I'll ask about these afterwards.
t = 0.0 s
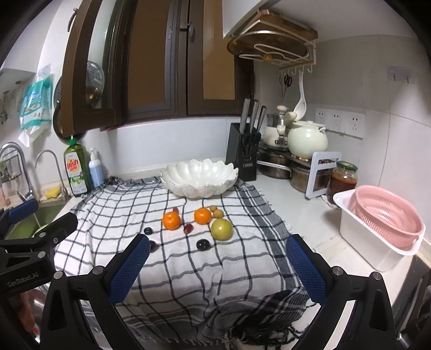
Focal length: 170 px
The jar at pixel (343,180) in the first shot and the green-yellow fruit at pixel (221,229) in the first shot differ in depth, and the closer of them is the green-yellow fruit.
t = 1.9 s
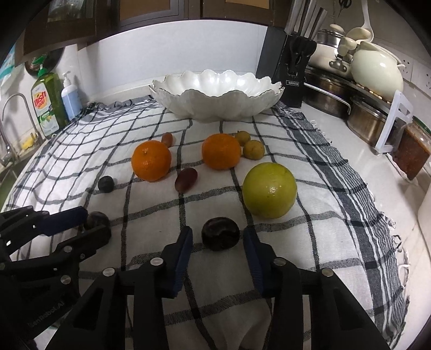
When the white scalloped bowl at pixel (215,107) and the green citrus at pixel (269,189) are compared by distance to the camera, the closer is the green citrus.
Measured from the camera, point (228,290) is 4.1 inches away.
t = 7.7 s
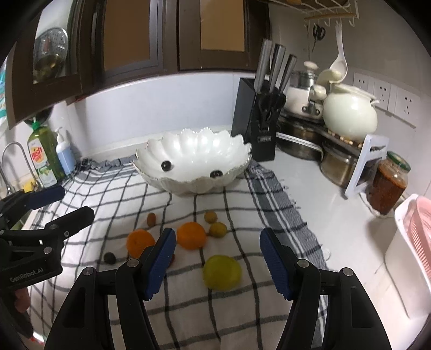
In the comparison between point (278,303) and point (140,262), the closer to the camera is point (140,262).
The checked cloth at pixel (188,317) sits 6.2 inches from the camera.
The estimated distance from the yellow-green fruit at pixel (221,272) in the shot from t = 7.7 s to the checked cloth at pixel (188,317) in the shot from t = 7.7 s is 3.1 inches.
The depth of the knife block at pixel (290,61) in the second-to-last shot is 11.4 inches.
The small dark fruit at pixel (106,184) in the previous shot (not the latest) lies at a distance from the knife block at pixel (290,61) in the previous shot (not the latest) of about 17.5 inches.
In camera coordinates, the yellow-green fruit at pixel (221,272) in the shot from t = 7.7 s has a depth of 6.9 inches.
